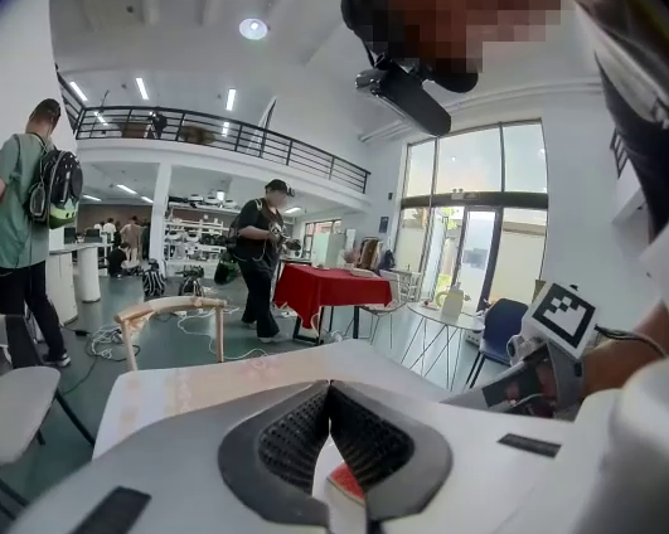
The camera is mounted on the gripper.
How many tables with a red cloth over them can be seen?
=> There is one table with a red cloth over it.
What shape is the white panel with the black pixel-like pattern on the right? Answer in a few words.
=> Roughly square
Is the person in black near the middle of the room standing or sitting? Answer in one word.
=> Standing
depth check: the point at <297, 169> vs the point at <334, 169>, which is farther
Reply in plain English.
=> The point at <334, 169> is farther.
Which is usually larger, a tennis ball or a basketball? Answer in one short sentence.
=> A basketball is larger than a tennis ball.
Looking at this photo, what's the depth of the red-covered table at <324, 295>? Reply in plain English.
=> About 1.26 meters.
